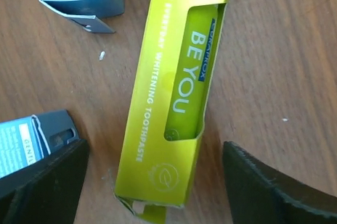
Operator: Determine whether the gripper is lined up with the yellow toothpaste at [174, 69] to a tolerance of 0.02m.
Robot: no
Operator: Please estimate how far the yellow toothpaste at [174, 69] lies ahead of the gripper tips along its pointing axis. [m] Number only.
Robot: 0.013
